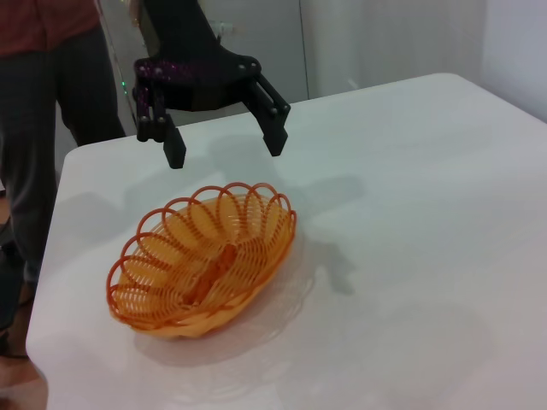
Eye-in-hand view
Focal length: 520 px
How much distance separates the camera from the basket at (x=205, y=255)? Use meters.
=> 0.481
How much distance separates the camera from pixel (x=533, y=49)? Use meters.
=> 0.702
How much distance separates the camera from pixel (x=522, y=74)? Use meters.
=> 0.735
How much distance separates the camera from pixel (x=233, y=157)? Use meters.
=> 0.662
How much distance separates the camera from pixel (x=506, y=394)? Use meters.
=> 0.347
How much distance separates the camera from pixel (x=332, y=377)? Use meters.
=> 0.368
